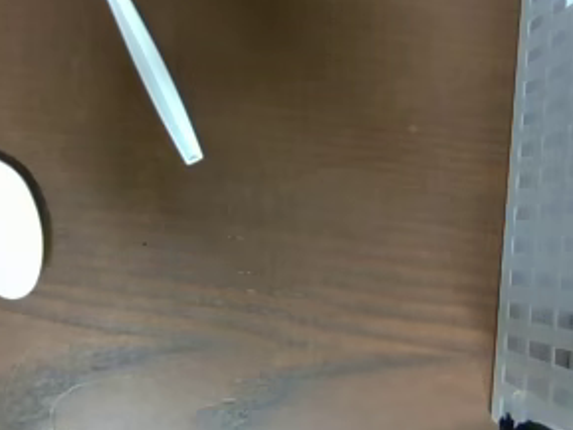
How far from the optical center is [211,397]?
277 mm

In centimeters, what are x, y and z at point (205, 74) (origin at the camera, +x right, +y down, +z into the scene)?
(-3.7, -6.2, 28.5)

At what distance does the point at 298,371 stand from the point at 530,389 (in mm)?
91

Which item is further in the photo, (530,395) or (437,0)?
(437,0)

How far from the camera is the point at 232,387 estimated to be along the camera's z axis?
0.279 meters

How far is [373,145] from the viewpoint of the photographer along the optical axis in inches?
11.61

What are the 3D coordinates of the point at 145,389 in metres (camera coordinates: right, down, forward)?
(-0.061, 0.076, 0.272)

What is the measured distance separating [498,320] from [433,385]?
0.134ft

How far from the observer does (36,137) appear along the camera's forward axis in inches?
10.66

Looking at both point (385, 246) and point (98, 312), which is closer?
point (98, 312)

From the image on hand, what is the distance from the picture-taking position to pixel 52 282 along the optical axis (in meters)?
0.268

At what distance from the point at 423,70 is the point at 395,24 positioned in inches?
0.95

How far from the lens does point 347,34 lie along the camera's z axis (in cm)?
29.6

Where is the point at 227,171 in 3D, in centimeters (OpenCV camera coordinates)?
(-2.7, -1.9, 28.4)

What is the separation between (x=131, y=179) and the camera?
10.89 inches

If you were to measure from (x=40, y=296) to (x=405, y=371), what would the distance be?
0.536 feet

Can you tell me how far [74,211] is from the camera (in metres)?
0.272

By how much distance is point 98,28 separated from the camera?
0.912ft

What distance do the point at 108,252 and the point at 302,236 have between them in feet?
0.280

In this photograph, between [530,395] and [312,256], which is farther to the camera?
[312,256]

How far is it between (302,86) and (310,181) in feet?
0.140
